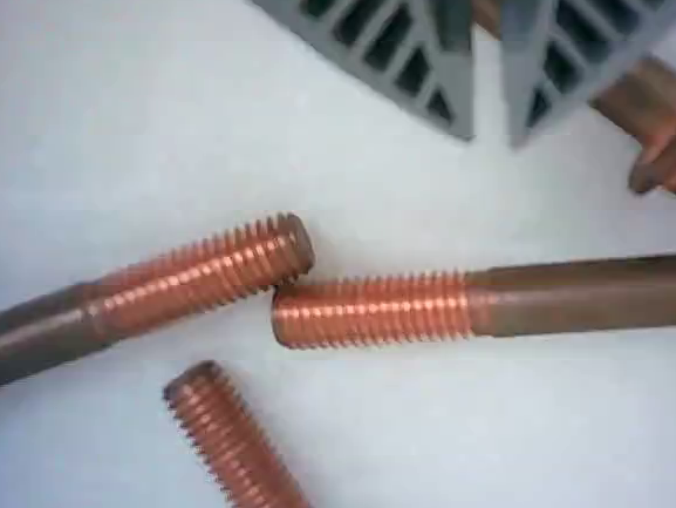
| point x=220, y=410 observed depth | 13.8 cm |
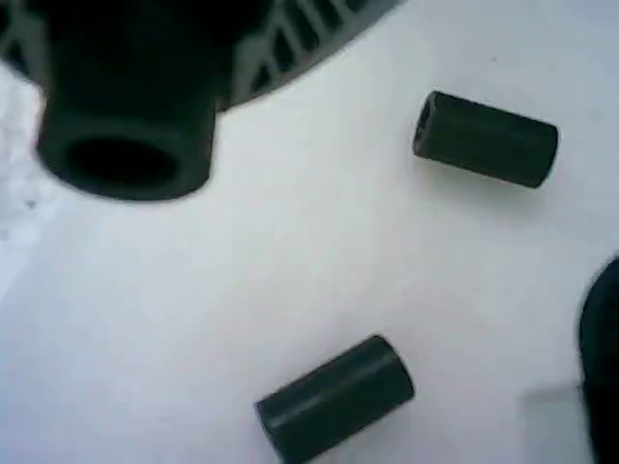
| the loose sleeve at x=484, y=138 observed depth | 21.8 cm |
